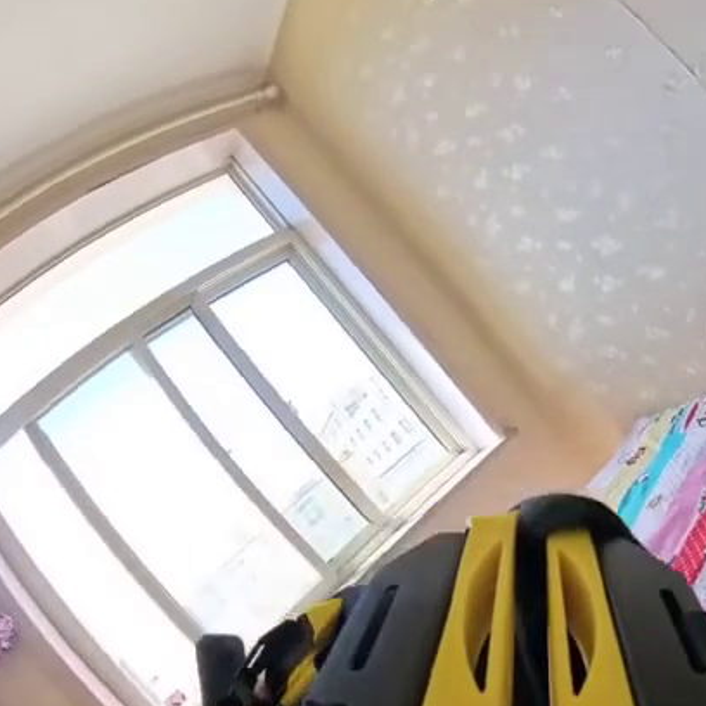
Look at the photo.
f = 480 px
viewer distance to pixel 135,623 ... 5.3 feet
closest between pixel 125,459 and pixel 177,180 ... pixel 125,459
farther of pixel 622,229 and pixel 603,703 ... pixel 622,229
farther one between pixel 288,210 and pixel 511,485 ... pixel 288,210
